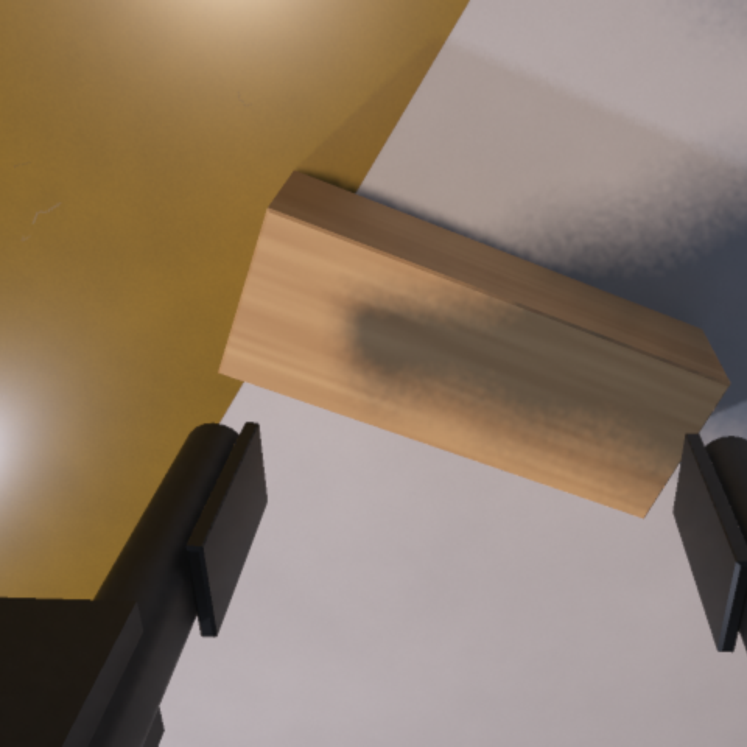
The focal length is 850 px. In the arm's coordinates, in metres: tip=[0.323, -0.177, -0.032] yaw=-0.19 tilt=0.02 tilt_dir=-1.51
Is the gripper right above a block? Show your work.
Block: at (469, 347)
Going straight down, the gripper lands at: (473, 318)
Gap right in the image ~ -0.001 m
Gap up in the image ~ -0.007 m
Image right, in the arm's axes = (cos(yaw), sin(yaw)) = (cos(-0.19), sin(-0.19)) = (0.982, -0.189)
Image up, in the arm's axes = (-sin(yaw), cos(yaw)) = (0.189, 0.982)
Move = gap right * image right + gap up * image up = -0.001 * (0.982, -0.189) + (-0.007) * (0.189, 0.982) = (-0.002, -0.007) m
Target = tip + move = (0.323, -0.177) + (-0.002, -0.007) = (0.321, -0.184) m
Length of the move = sqrt((-0.002)**2 + (-0.007)**2) = 0.007 m
Lined up (within 0.02 m)? 0.007 < 0.02, so yes
